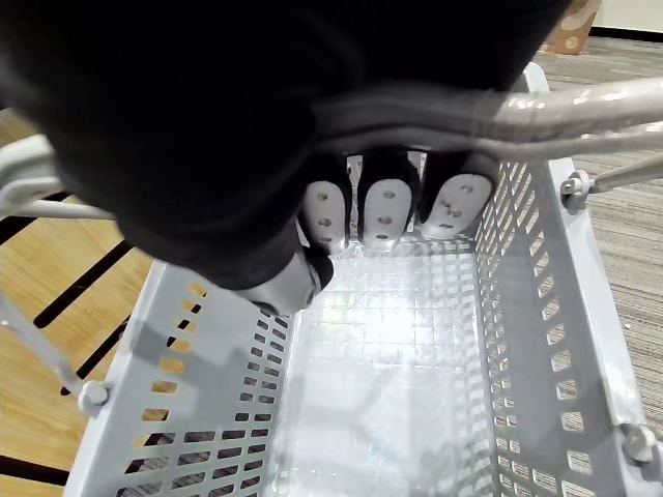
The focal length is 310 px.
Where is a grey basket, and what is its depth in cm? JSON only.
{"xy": [459, 367], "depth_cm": 31.8}
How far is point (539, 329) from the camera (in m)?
0.18
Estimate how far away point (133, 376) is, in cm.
17.6
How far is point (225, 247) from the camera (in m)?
0.07
